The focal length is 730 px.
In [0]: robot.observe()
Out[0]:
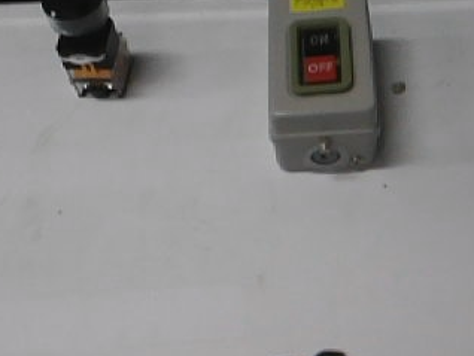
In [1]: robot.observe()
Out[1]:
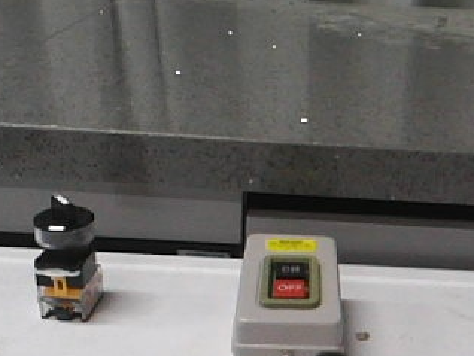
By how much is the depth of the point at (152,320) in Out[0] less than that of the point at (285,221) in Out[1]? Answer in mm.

155 mm.

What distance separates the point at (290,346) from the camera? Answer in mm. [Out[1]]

375 mm.

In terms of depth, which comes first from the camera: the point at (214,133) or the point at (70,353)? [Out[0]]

The point at (70,353).

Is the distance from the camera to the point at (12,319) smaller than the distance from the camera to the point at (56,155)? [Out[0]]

Yes.

